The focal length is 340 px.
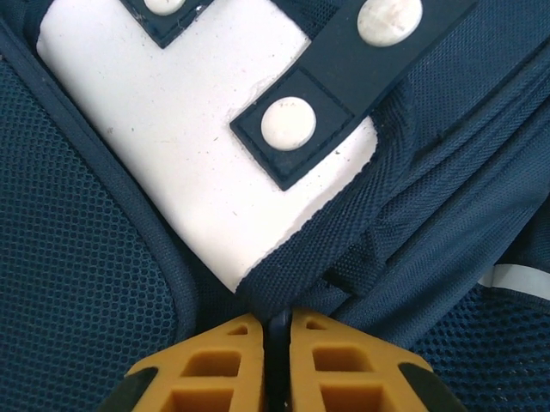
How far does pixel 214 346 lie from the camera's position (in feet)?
0.237

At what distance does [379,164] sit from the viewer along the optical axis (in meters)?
0.102

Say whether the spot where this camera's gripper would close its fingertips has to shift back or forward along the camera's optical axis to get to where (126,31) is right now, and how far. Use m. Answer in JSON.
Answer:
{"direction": "forward", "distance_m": 0.031}

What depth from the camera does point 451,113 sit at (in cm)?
10.7

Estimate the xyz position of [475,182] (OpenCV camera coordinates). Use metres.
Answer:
(0.070, -0.008, 0.115)

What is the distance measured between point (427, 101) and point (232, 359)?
9.4cm

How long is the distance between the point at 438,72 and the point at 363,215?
0.053 meters

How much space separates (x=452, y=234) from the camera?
12.1 cm

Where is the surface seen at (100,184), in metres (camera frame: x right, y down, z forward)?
(-0.062, -0.008, 0.122)

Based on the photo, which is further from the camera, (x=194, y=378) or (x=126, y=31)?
(x=126, y=31)

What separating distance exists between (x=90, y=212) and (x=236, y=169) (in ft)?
0.185

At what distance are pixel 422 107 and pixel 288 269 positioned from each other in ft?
0.217

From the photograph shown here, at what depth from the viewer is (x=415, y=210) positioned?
108 millimetres

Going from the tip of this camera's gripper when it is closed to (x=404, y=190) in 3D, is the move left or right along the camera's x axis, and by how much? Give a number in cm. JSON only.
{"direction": "right", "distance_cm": 4.0}

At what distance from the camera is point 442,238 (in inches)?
4.70

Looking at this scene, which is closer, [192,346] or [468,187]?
[192,346]

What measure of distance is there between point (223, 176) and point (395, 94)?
60 mm

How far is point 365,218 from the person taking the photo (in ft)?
0.325

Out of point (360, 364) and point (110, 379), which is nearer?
point (360, 364)

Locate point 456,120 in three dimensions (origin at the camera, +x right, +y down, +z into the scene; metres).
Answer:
(0.060, -0.028, 0.108)

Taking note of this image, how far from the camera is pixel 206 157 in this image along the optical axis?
112 mm

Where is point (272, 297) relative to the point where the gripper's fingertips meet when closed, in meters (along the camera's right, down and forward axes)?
(-0.002, -0.008, 0.005)

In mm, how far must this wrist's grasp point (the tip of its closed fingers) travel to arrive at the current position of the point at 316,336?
21

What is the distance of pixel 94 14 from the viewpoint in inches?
4.90
